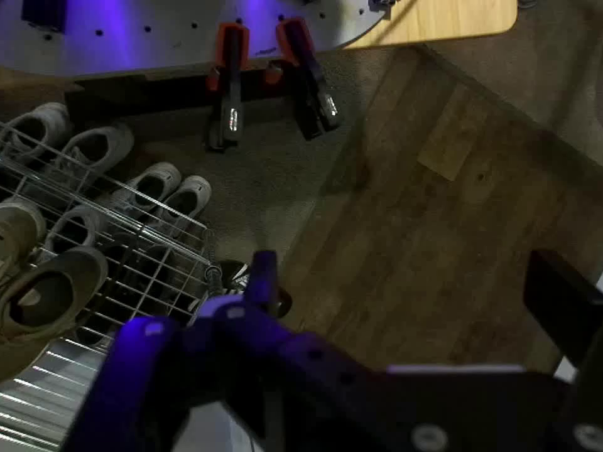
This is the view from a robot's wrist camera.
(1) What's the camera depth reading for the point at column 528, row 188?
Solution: Approx. 4.9 feet
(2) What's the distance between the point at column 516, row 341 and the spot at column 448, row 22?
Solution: Approx. 4.6 feet
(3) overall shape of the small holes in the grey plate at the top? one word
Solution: Round
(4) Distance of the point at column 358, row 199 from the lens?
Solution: Approx. 4.6 feet
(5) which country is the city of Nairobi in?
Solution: Nairobi is in Kenya.
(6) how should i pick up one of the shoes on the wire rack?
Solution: Grip it by the heel or the edge of the opening and lift it straight up so it doesn't snag on the wires.
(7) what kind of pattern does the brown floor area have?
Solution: It has a wood-grain plank pattern.
